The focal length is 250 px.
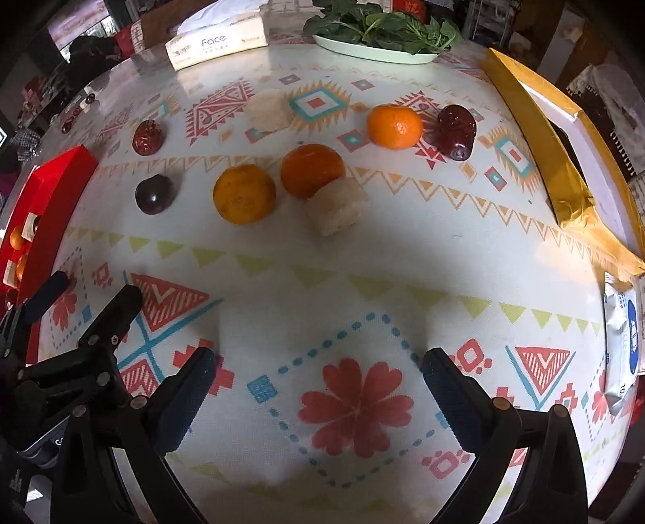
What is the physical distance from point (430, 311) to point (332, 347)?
0.054 metres

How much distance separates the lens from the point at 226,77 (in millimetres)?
209

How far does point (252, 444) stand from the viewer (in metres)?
0.097

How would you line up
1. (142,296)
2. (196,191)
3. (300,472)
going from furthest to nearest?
(196,191) → (142,296) → (300,472)

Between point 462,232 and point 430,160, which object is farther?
point 430,160

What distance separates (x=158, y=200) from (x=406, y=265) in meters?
0.156

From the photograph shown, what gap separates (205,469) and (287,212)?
15.8 centimetres

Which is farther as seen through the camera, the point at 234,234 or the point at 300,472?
the point at 234,234

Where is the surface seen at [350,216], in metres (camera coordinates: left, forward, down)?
(-0.013, 0.112, -0.021)

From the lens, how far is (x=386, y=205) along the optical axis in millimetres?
141

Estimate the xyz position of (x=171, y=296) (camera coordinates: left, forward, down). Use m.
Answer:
(0.089, 0.125, 0.019)

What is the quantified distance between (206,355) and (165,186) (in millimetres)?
110

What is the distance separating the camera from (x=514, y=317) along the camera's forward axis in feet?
0.379

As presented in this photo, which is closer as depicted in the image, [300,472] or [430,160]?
[300,472]

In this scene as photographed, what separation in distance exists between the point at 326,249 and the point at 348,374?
0.065 m

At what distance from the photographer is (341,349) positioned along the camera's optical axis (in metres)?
0.114

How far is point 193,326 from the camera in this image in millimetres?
119

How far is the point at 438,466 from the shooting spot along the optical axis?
0.088 meters

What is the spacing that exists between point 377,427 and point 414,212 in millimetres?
121

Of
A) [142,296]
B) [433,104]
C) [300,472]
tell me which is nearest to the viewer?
[300,472]

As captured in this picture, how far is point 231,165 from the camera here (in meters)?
0.156

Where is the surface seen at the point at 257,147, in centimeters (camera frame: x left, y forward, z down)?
(4.6, 16.1, -8.3)

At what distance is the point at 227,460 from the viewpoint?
0.093 meters
